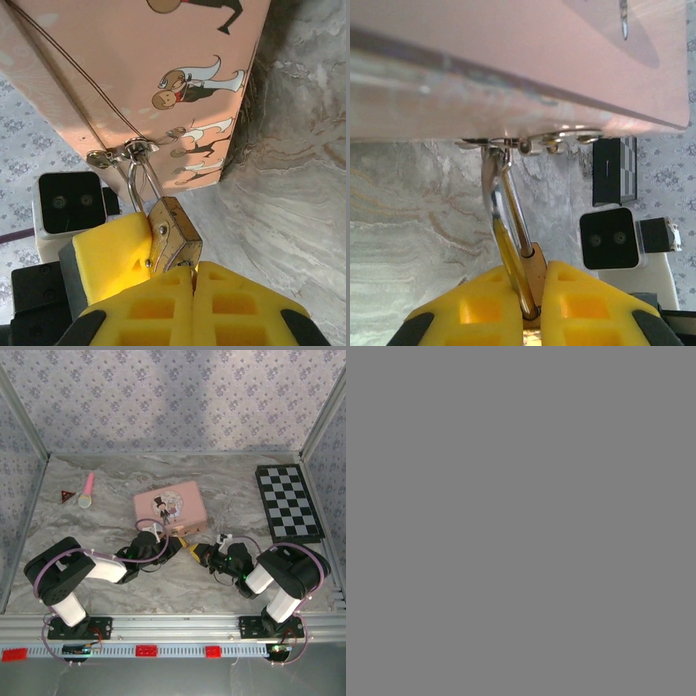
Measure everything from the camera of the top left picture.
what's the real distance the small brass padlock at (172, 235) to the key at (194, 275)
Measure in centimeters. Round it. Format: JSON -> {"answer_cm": 2}
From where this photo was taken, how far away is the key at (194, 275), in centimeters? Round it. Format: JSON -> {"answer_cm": 8}
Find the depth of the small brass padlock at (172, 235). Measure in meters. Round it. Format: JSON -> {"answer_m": 0.10}
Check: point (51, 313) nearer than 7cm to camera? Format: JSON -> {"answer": false}
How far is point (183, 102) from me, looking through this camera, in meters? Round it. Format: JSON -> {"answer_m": 0.12}
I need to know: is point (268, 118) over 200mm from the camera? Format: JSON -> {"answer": false}
